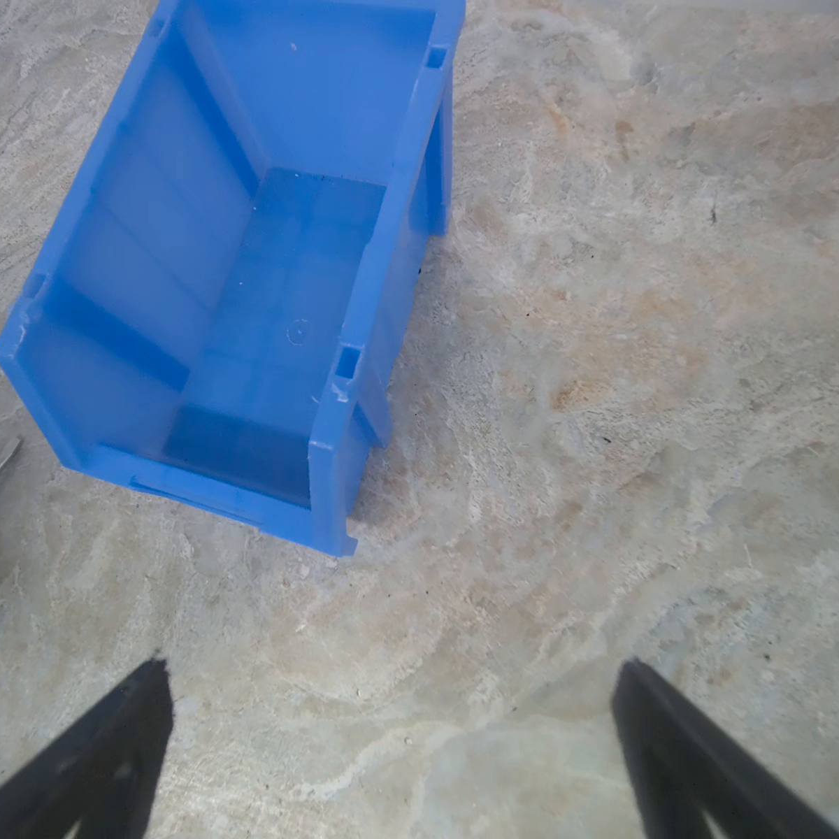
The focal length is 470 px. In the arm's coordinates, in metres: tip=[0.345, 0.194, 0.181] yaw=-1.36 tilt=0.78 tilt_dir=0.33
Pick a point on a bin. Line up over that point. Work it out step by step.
Bin: at (388, 239)
Spot straight below the gripper: (445, 622)
Gap right in the picture ≈ -0.016 m
Gap up in the picture ≈ 0.140 m
Picture right, in the arm's axes = (cos(yaw), sin(yaw)) = (cos(-1.36), sin(-1.36)) = (0.209, -0.978)
Picture up, in the arm's axes = (-sin(yaw), cos(yaw)) = (0.978, 0.209)
Move = gap right * picture right + gap up * picture up = -0.016 * (0.209, -0.978) + 0.140 * (0.978, 0.209) = (0.134, 0.045) m
New position = tip + move = (0.345, 0.194) + (0.134, 0.045) = (0.479, 0.239) m
Distance to move = sqrt(0.134^2 + 0.045^2) = 0.141 m
Lined up already (within 0.02 m)? 0.141 >= 0.02, so no
